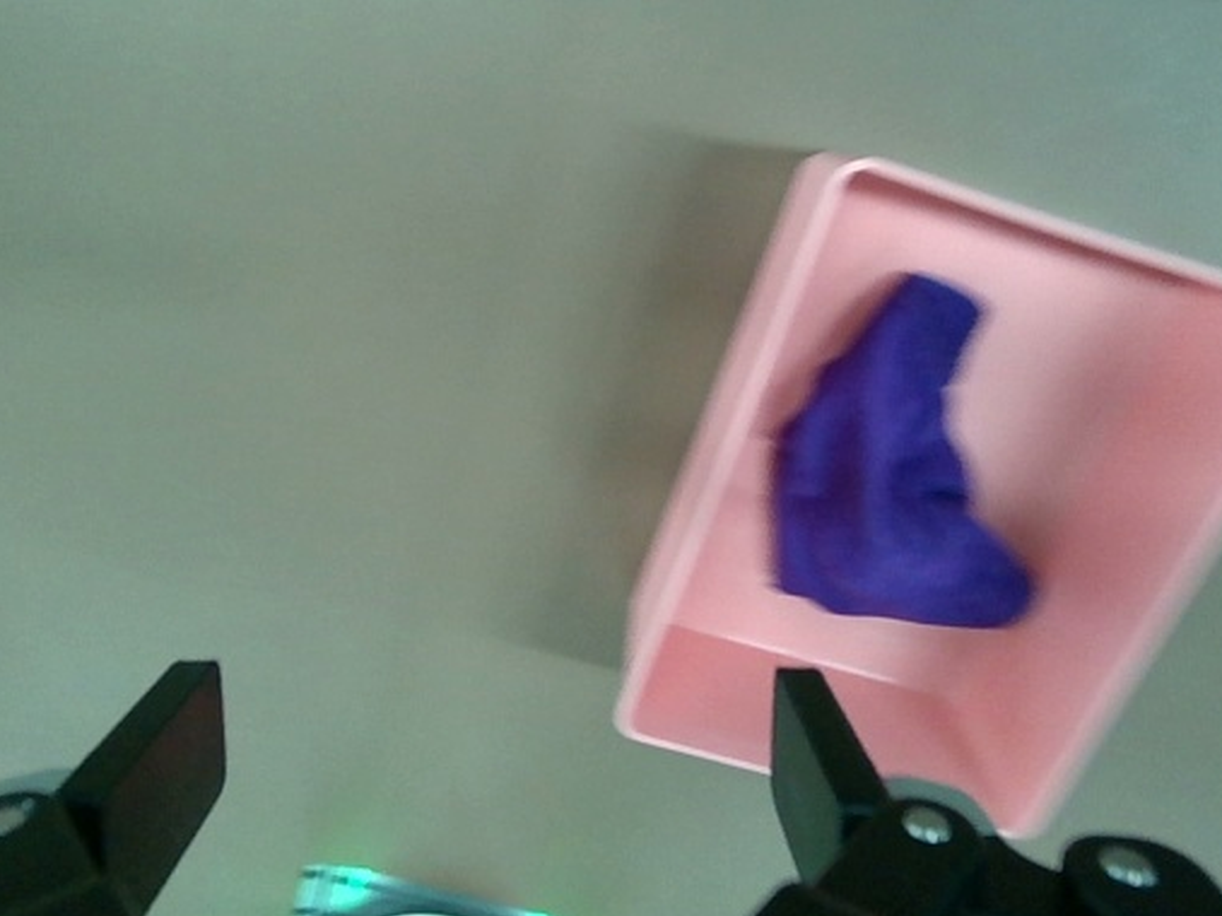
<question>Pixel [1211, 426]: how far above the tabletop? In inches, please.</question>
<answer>2.5</answer>
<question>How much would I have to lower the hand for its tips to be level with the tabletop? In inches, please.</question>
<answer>14.3</answer>
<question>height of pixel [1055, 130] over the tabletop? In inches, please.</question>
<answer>0.0</answer>
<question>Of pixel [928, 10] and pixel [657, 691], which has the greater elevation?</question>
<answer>pixel [657, 691]</answer>
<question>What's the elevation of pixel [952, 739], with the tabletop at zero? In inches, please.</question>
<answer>1.3</answer>
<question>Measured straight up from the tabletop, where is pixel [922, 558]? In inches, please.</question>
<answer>1.4</answer>
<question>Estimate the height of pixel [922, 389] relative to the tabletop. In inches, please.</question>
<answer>0.6</answer>
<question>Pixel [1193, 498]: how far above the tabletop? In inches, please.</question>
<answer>3.0</answer>
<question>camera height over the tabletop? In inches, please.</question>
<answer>19.5</answer>
